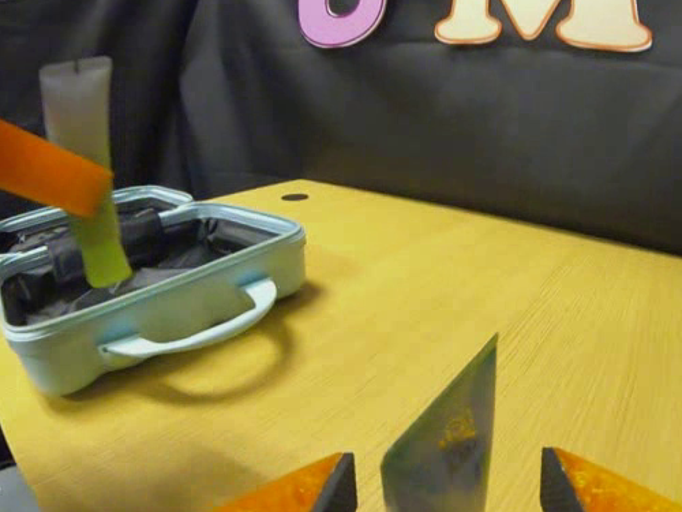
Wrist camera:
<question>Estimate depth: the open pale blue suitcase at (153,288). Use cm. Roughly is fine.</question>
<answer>roughly 36 cm</answer>
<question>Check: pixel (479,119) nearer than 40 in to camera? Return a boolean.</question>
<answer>true</answer>
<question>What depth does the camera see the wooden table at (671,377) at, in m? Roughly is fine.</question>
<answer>roughly 0.30 m</answer>
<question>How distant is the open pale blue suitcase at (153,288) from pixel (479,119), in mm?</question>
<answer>roughly 613 mm</answer>
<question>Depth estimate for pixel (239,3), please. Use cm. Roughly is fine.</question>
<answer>roughly 95 cm</answer>
